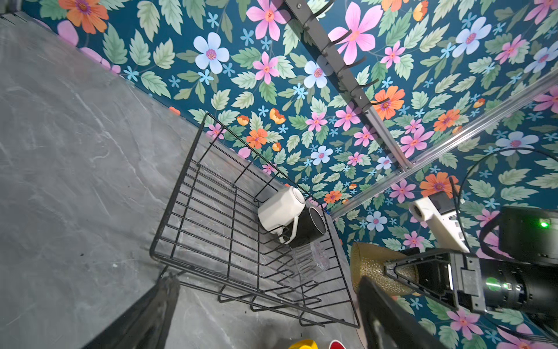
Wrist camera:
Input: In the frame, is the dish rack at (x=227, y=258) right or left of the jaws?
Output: left
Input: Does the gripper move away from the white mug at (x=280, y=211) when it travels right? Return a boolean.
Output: false
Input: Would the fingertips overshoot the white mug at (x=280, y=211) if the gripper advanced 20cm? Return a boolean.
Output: false
